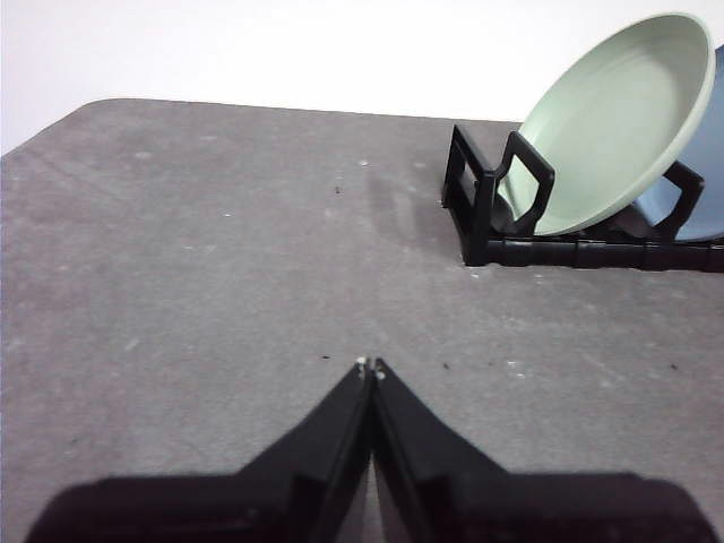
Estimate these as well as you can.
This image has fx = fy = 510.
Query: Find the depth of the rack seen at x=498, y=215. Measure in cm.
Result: ~42.7 cm
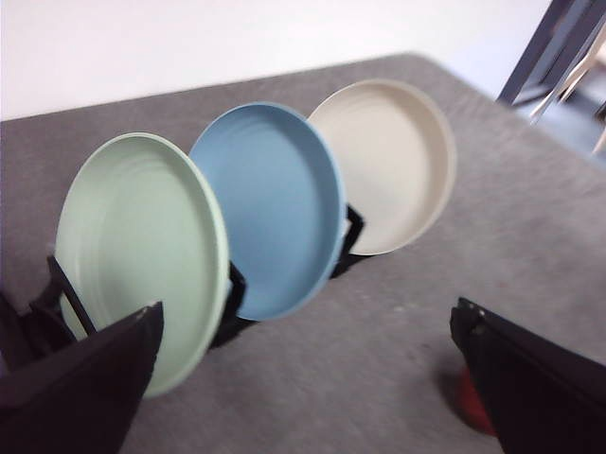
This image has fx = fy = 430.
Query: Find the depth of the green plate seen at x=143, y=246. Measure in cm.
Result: ~36.7 cm
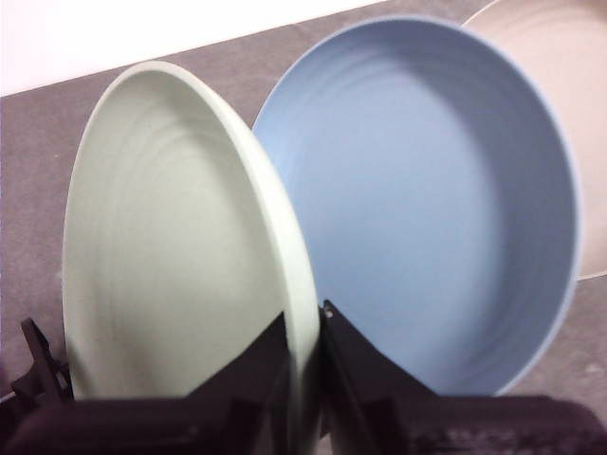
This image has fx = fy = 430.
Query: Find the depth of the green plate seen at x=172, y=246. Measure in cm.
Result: ~18.3 cm
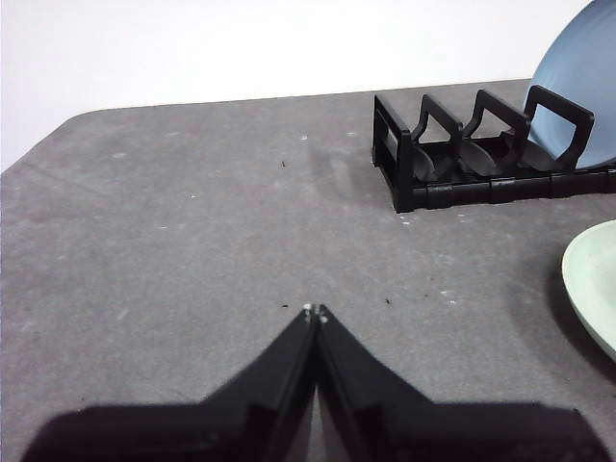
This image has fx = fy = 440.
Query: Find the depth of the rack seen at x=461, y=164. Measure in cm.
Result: ~43.1 cm
